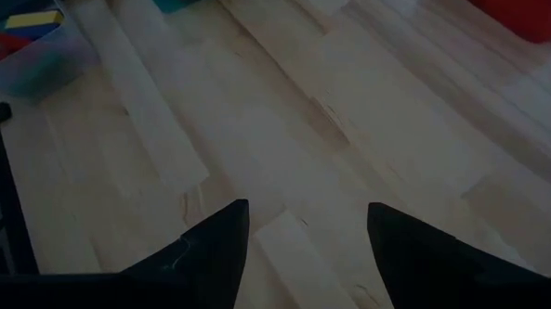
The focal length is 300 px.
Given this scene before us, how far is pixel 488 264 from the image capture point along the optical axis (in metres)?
0.060

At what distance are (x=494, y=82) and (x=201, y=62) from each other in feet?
1.126

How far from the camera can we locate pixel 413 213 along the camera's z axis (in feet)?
0.904

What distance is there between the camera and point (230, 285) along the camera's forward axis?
3.28 inches

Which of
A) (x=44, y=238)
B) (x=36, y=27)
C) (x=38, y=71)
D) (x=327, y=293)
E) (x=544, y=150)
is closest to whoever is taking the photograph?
(x=327, y=293)

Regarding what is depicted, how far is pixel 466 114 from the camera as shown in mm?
309

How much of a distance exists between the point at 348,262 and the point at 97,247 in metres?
0.250

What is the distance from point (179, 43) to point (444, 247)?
16.52 inches

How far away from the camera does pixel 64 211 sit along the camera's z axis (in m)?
0.331

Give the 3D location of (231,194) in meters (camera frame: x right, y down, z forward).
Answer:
(-0.044, 0.041, 0.310)

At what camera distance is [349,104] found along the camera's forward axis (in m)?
0.335

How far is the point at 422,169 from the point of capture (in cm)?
29.2

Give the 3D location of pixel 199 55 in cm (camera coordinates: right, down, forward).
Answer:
(-9.9, -13.0, 39.8)

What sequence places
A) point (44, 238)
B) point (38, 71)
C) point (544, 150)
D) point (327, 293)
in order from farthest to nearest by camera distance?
point (38, 71), point (44, 238), point (544, 150), point (327, 293)

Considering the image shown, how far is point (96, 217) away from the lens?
0.322 meters

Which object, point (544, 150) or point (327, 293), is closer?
point (327, 293)

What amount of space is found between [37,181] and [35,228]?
0.058m

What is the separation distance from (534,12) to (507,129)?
132mm

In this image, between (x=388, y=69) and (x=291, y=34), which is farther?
(x=291, y=34)

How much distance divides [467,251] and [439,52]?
34.6 centimetres

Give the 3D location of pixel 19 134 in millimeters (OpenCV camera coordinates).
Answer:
(-323, -26, 387)

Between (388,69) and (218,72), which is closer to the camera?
(388,69)

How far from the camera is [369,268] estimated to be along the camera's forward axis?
261 millimetres
